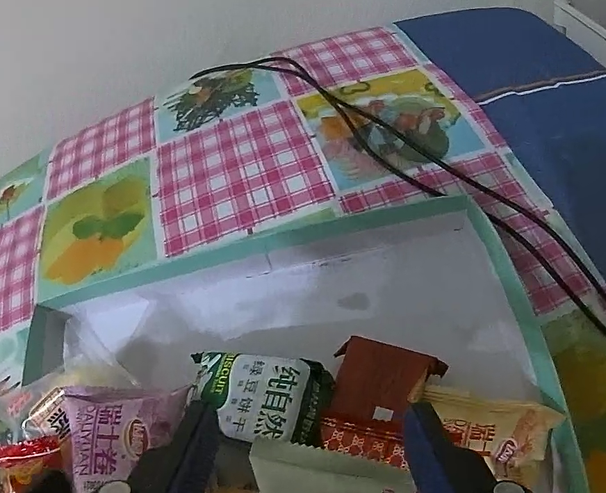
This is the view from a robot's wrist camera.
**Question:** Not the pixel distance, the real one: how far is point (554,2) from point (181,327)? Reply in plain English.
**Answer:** A string stretched from point (554,2) to point (181,327) would measure 56.9 centimeters.

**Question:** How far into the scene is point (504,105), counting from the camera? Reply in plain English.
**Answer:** The distance between the camera and point (504,105) comes out to 30.9 centimeters.

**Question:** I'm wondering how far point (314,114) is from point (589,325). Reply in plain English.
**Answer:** The direct distance between point (589,325) and point (314,114) works out to 24.9 centimeters.

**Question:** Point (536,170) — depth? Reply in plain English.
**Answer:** The distance between the camera and point (536,170) comes out to 26.8 centimeters.

